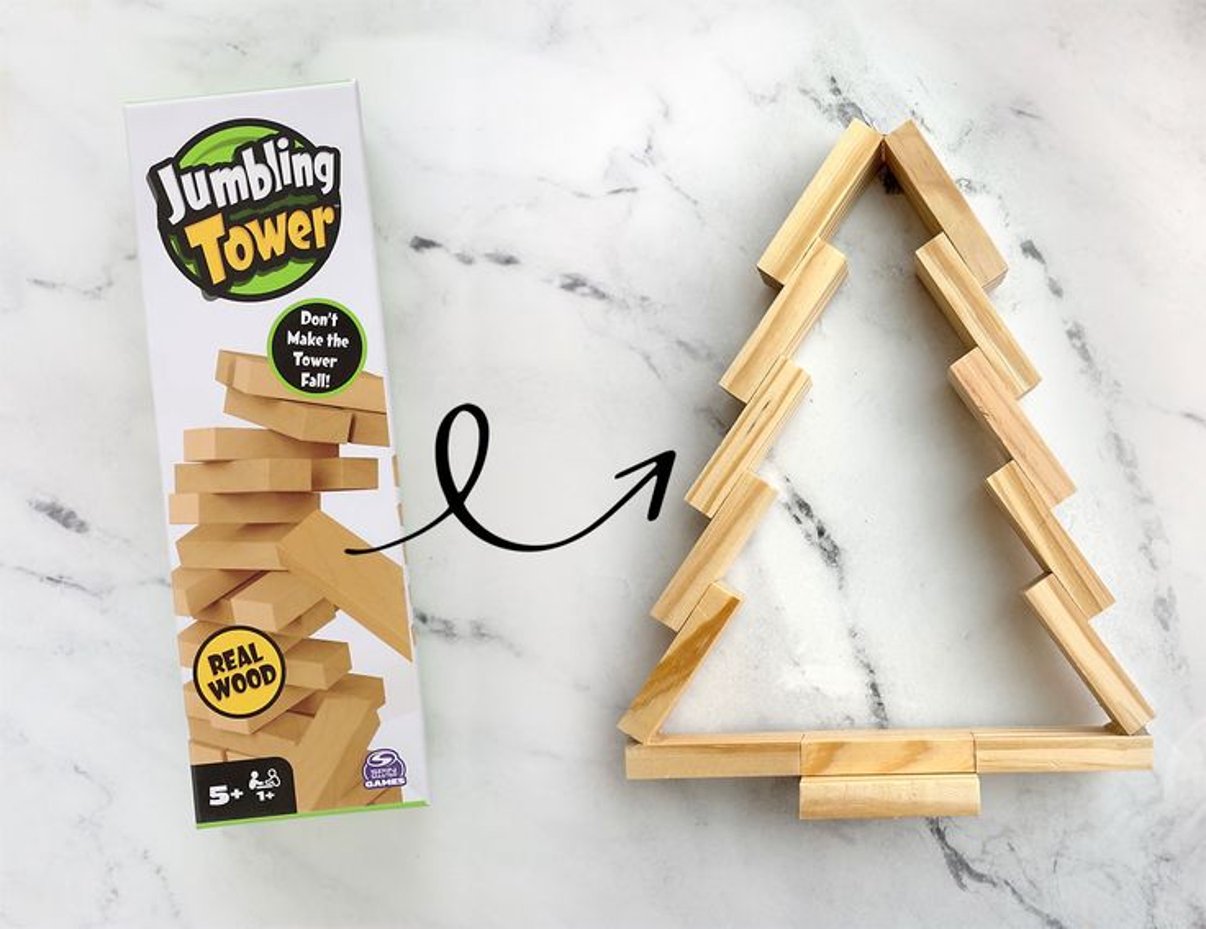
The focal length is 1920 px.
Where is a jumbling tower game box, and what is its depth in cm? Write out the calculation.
Pixel: (277, 456)
Opposite edges: (238, 95), (310, 810)
Size in the image = √((310 - 238)² + (810 - 95)²) = 719 px
True size ≈ 28.1 cm
Depth = focal length · true size / size in the image = 1920 · 28.1 / 719 = 75.0 cm
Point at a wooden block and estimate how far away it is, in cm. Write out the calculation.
Pixel: (888, 797)
Opposite edges: (800, 798), (979, 793)
Size in the image = √((979 - 800)² + (798 - 793)²) = 179 px
True size ≈ 7.1 cm
Depth = focal length · true size / size in the image = 1920 · 7.1 / 179 = 76.2 cm
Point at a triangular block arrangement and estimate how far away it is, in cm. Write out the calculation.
Pixel: (1013, 489)
Opposite edges: (865, 125), (890, 813)
Size in the image = √((890 - 865)² + (813 - 125)²) = 688 px
True size ≈ 27.6 cm
Depth = focal length · true size / size in the image = 1920 · 27.6 / 688 = 77.0 cm
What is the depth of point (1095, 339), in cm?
80.8
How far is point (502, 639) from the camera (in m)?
0.81
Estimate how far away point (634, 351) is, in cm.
81.4
